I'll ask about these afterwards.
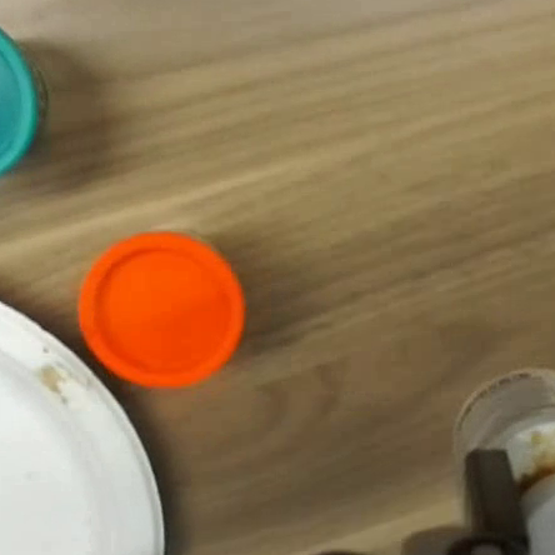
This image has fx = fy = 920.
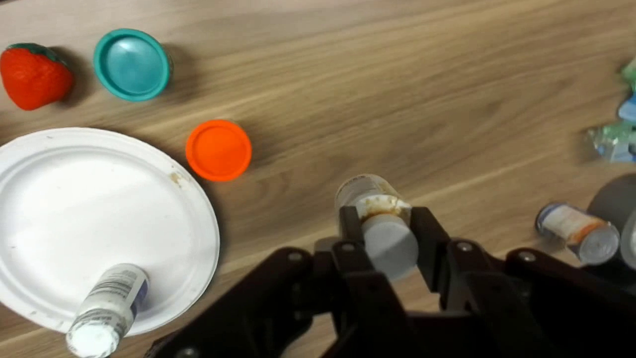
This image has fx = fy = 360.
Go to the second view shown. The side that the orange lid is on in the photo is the left.
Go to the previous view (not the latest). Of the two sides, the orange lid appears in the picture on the left.
